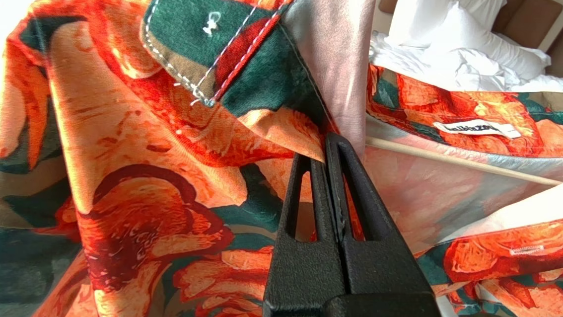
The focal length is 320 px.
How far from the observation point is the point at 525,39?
2091mm

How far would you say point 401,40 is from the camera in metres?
1.82

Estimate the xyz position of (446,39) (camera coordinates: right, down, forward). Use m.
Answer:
(0.953, -0.694, 1.799)

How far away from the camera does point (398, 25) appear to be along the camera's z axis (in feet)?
5.94

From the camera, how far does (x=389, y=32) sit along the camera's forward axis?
1875mm

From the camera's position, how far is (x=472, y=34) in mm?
1755

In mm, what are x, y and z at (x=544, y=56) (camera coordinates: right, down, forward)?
(1594, -618, 1847)

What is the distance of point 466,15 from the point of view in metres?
1.79

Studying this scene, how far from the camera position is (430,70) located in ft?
5.34

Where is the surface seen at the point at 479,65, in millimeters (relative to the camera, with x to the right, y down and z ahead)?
(983, -460, 1531)

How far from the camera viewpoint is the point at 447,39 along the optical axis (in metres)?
1.79

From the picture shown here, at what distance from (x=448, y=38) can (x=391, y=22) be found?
1.102 feet

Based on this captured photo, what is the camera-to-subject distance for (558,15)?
1926mm
